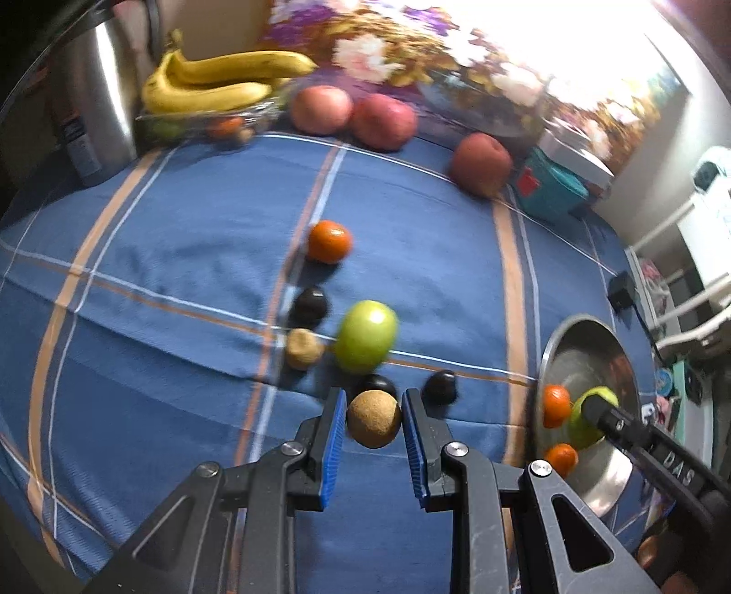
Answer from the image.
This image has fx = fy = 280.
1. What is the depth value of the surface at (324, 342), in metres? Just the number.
0.198
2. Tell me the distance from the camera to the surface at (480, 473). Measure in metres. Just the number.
0.062
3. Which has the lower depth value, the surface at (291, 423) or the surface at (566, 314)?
surface at (291, 423)
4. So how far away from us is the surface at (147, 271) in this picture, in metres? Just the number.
0.178
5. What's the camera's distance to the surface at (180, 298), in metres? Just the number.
0.180
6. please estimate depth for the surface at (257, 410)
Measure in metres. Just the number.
0.169
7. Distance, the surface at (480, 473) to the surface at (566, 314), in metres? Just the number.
0.299
